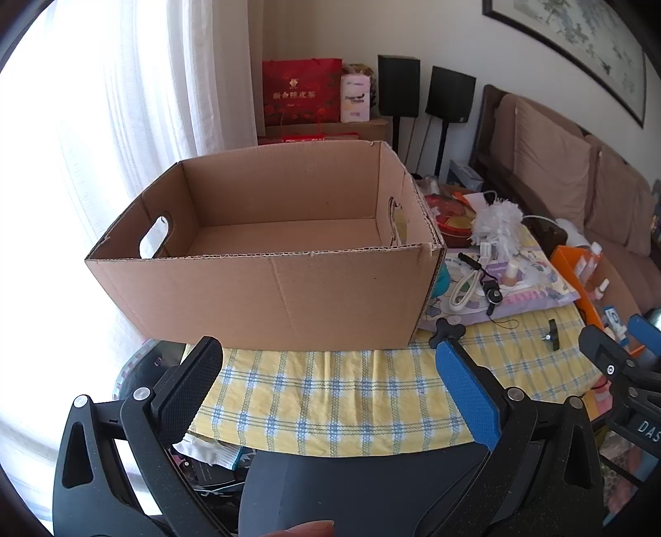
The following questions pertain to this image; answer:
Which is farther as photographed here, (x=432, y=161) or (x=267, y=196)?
(x=432, y=161)

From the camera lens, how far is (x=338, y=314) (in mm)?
208

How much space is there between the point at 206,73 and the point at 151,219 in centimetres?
24.6

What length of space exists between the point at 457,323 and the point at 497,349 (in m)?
0.065

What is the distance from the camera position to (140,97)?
0.788ft

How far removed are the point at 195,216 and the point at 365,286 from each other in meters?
0.387

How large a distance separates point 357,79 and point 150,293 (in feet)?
2.605

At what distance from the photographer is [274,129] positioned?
682mm

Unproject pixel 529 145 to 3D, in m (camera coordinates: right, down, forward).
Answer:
(0.825, -0.492, 0.697)

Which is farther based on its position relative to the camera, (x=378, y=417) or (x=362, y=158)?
(x=362, y=158)

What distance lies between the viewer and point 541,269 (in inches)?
12.02

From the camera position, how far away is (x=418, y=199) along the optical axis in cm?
20.5

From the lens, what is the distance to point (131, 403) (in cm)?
5.2

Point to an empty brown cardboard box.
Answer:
(265,256)

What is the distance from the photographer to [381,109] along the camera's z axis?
0.754 meters

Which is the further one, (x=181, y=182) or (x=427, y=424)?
(x=181, y=182)

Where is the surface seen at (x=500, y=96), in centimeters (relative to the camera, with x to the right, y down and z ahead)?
(80.4, -78.1, 76.3)

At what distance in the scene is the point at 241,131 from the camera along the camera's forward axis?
0.500 m
